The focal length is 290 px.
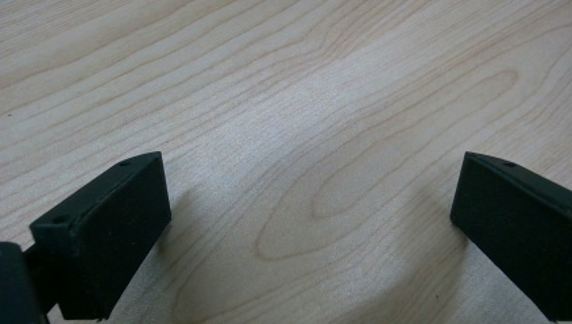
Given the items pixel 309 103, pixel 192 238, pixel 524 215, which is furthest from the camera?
pixel 309 103

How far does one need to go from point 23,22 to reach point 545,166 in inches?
8.73

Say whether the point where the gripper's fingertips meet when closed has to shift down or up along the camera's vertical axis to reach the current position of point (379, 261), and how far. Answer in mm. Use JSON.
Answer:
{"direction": "down", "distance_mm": 23}

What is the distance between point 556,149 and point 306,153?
9.1 cm

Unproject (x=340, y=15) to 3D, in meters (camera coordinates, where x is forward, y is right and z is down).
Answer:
(0.133, 0.025, -0.067)

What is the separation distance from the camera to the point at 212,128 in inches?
4.31

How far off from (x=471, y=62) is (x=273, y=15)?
8.8 centimetres

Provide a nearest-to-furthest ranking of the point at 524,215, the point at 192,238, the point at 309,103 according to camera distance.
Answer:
the point at 524,215 → the point at 192,238 → the point at 309,103

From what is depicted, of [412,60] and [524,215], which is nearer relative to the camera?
[524,215]

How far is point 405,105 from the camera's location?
0.11 meters

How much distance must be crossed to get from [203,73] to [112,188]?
70 mm

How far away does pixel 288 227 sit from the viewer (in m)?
0.10

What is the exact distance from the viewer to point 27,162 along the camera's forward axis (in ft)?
0.34

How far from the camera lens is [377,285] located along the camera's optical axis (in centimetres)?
8.8

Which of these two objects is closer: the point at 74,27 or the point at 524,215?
the point at 524,215

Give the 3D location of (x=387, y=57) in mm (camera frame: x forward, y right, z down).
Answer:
(123, 43, -44)

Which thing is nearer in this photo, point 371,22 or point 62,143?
point 62,143

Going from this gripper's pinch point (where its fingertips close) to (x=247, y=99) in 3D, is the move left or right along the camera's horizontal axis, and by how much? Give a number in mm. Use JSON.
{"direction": "left", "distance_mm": 25}

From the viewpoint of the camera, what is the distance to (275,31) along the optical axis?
129 millimetres

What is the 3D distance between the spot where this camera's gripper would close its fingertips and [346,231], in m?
0.03

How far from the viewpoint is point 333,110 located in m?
0.11

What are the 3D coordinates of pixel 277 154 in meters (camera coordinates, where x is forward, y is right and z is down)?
(0.106, -0.003, -0.003)

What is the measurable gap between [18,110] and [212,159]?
0.08 metres

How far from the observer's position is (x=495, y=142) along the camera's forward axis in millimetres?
107

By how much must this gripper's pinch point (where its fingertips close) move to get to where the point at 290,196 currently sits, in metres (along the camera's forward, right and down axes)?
(-0.014, -0.008, 0.004)

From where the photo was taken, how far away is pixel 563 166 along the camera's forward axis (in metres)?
0.10
